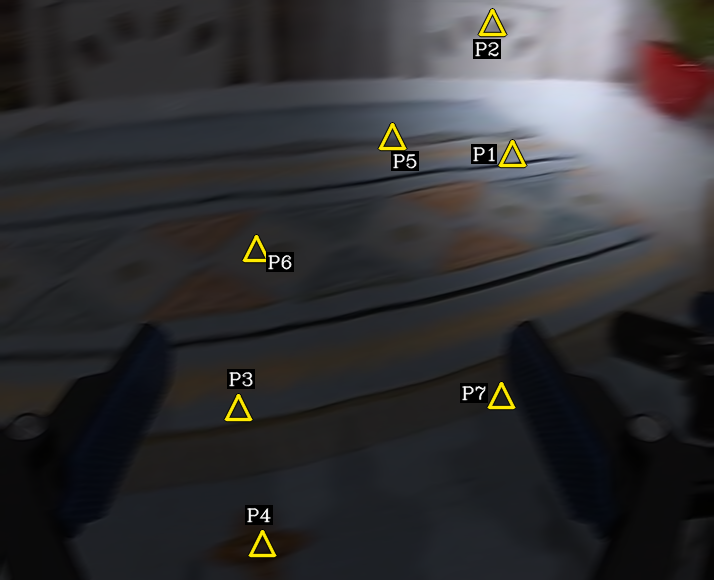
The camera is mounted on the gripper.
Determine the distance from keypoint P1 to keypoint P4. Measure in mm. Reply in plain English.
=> approx 418 mm
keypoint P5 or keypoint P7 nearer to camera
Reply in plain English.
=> It's keypoint P7.
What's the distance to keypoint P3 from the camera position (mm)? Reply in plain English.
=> About 252 mm from the camera.
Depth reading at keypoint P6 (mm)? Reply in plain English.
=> That's 336 mm.
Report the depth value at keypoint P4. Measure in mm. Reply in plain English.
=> Depth: 202 mm.
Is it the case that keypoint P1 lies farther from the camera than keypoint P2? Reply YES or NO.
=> NO
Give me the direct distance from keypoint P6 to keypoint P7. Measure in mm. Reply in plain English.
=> They're about 190 mm apart.
